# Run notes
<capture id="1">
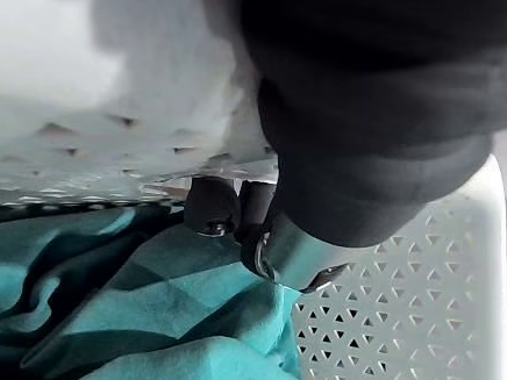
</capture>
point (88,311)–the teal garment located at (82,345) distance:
1.3 cm
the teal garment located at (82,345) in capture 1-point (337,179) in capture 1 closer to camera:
Point (337,179) in capture 1
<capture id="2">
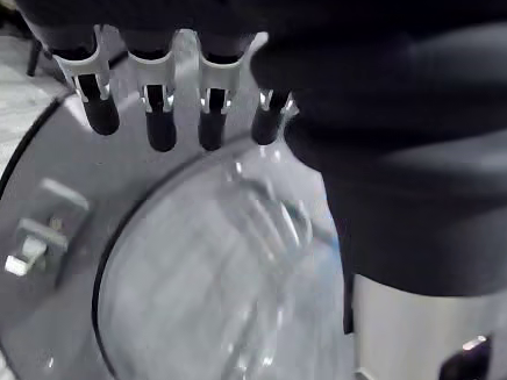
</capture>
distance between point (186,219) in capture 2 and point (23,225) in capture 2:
10.4 cm
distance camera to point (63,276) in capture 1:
14.6 cm
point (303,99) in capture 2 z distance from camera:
6.3 cm
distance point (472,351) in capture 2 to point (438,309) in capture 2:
1.6 cm
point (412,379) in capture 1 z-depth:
19.3 cm
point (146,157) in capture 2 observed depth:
23.0 cm
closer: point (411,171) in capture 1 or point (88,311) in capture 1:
Point (411,171) in capture 1
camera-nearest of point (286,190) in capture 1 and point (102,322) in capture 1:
Point (286,190) in capture 1
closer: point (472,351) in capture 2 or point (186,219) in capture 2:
Point (472,351) in capture 2
